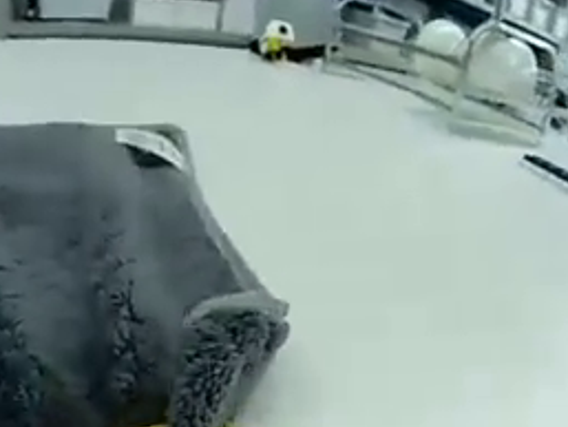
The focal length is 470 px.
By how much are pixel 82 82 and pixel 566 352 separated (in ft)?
1.839

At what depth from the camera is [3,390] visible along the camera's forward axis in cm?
11.3

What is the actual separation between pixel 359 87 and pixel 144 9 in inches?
66.13

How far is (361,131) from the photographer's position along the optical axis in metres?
0.523

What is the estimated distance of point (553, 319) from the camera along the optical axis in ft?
0.774

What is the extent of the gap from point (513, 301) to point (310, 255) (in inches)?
4.84

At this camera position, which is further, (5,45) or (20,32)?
(20,32)

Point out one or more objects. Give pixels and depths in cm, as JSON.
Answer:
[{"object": "white table", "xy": [485, 308], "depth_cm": 23.2}]

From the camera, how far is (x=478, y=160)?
527 millimetres

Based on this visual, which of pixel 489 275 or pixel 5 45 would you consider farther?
pixel 5 45

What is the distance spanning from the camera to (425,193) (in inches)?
14.83

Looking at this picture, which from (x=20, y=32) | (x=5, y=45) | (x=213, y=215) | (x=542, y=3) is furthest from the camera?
(x=542, y=3)

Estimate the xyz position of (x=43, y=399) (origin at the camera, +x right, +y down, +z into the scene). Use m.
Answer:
(-0.066, 0.054, 0.114)

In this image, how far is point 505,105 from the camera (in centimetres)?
69.4

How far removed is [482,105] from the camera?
0.670 meters

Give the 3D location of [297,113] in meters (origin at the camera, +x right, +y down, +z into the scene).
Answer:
(0.018, -0.115, 0.543)

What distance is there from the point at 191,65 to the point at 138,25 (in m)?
1.588

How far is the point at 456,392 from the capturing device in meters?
0.171
